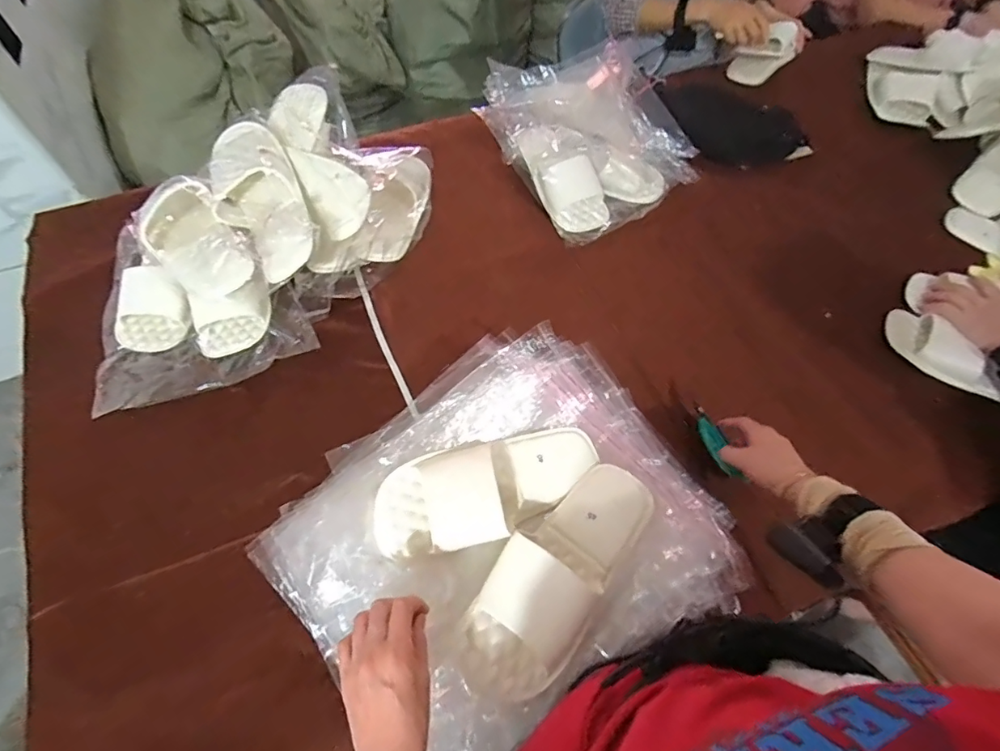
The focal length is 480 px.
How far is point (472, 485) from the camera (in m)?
0.529
